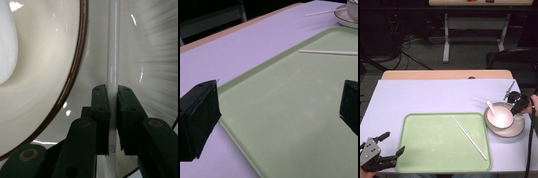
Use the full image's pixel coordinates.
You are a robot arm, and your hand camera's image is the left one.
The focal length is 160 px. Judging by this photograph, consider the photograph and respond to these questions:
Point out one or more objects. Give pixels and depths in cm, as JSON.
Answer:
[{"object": "saucer", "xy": [162, 56], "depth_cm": 10.2}, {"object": "bowl", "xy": [32, 92], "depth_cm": 10.8}, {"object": "thin white chopstick", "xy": [112, 44], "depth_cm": 9.1}]

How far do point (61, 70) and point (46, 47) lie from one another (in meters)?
0.017

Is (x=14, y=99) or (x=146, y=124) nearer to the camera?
(x=146, y=124)

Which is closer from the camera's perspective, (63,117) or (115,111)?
(115,111)

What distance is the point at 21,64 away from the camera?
0.346ft

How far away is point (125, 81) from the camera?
113 millimetres

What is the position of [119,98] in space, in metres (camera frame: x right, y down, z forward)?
(0.017, 0.005, 0.086)

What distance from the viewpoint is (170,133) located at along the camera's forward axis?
61 mm

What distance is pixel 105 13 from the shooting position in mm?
109

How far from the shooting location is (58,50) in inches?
4.04

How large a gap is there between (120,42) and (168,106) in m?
0.054

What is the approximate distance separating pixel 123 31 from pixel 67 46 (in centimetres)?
4.1

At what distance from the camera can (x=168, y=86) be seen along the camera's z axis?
4.03 inches

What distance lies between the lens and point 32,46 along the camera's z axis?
104mm

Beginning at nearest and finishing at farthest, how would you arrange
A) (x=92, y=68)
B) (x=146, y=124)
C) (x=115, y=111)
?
(x=146, y=124)
(x=115, y=111)
(x=92, y=68)

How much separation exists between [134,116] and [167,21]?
0.207ft

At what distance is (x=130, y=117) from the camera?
0.072 meters

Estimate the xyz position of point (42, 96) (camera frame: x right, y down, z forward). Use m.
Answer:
(-0.031, 0.005, 0.108)
